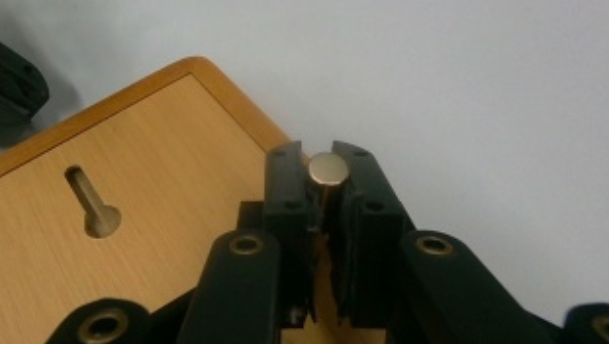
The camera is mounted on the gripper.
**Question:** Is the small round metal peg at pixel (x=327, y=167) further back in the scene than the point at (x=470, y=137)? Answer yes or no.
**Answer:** no

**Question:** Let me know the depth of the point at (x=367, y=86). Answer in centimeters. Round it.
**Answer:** 18 cm

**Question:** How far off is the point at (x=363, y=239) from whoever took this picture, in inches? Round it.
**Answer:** 3 in

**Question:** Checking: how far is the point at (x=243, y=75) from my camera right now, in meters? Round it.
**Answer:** 0.18 m

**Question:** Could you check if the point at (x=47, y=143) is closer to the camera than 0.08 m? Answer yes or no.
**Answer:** no

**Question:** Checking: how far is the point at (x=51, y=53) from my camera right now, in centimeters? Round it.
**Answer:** 18 cm

